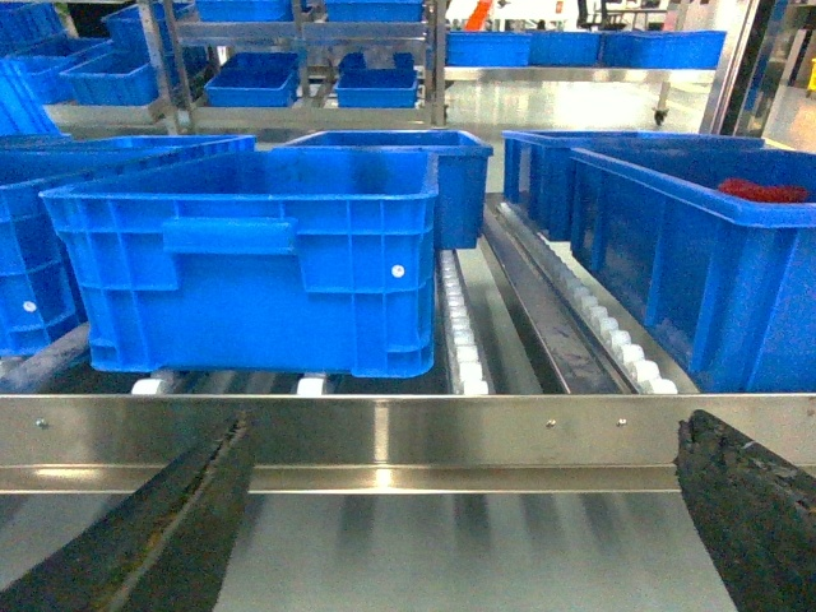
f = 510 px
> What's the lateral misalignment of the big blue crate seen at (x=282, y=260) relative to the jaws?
left 121 mm
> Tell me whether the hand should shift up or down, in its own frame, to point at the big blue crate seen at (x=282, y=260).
down
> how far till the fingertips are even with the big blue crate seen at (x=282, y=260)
~300 mm
